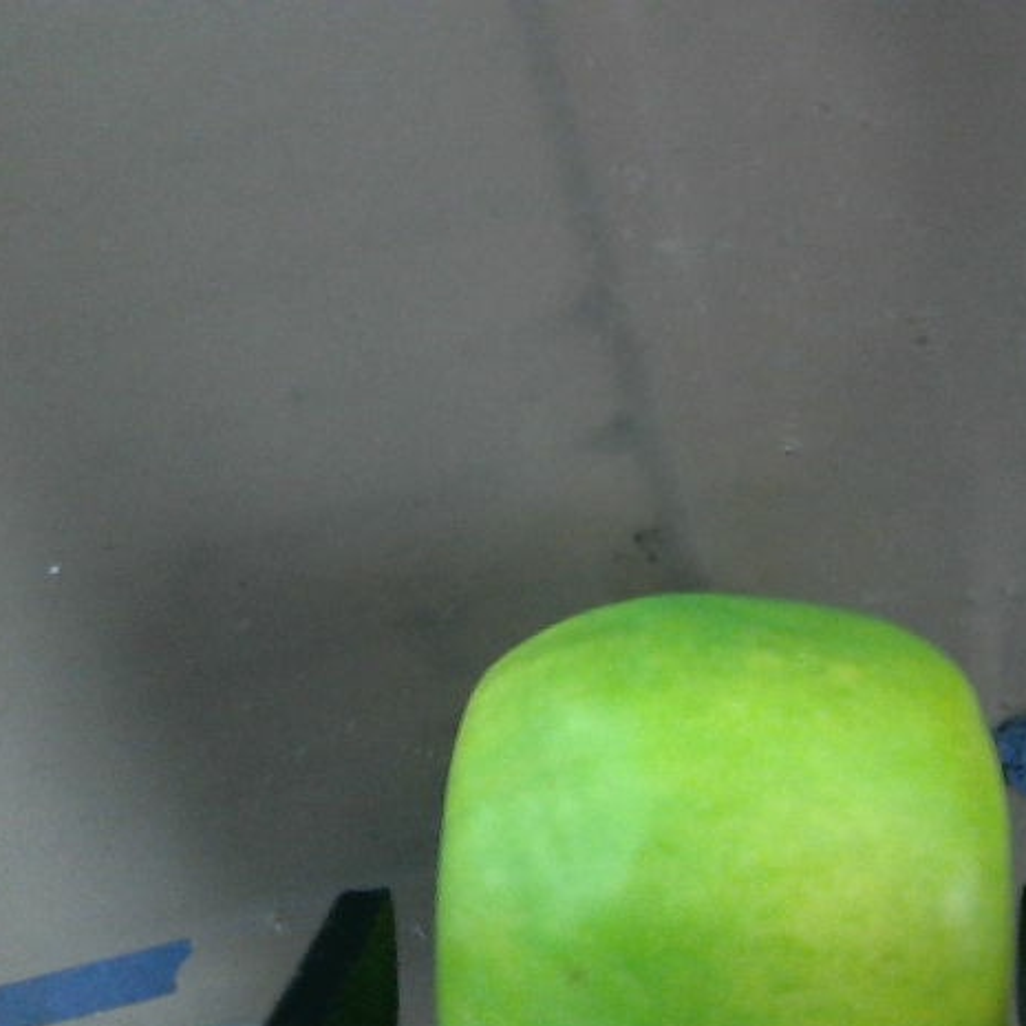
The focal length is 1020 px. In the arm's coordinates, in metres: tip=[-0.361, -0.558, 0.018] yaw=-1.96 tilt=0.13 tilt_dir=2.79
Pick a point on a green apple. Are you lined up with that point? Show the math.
Green apple: pixel (727, 832)
Spot straight below the gripper: (702, 833)
Offset right in the image ≈ -0.003 m
Offset up in the image ≈ 0.039 m
Image right, in the arm's axes = (cos(yaw), sin(yaw)) = (cos(-1.96), sin(-1.96)) = (-0.379, -0.925)
Image up, in the arm's axes = (-sin(yaw), cos(yaw)) = (0.925, -0.379)
Move = offset right * image right + offset up * image up = -0.003 * (-0.379, -0.925) + 0.039 * (0.925, -0.379) = (0.037, -0.012) m
New position = tip + move = (-0.361, -0.558) + (0.037, -0.012) = (-0.324, -0.570) m
Distance to move = sqrt(0.037^2 + (-0.012)^2) = 0.039 m
Lined up (within 0.02 m)? 0.039 >= 0.02, so no
